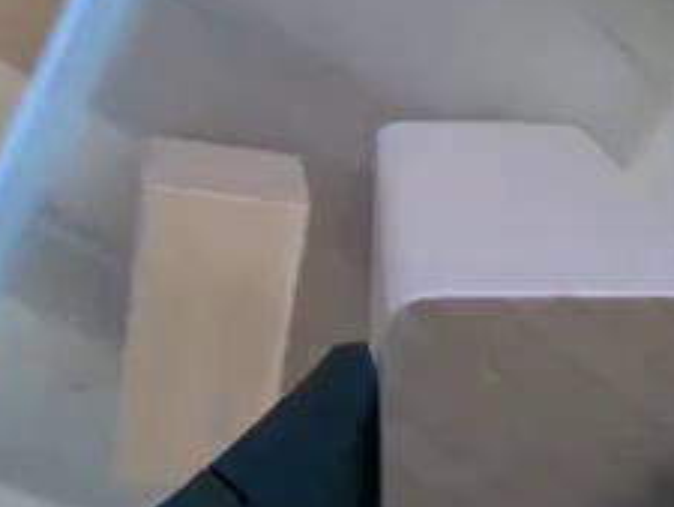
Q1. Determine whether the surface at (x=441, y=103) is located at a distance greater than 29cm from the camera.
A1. No.

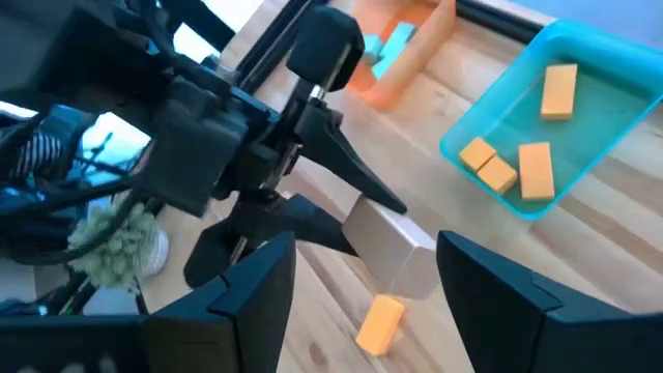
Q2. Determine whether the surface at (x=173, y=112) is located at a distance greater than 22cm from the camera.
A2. No.

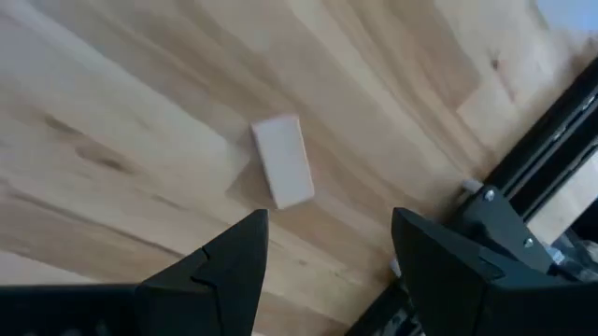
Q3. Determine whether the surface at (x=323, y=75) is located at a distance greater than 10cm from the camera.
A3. Yes.

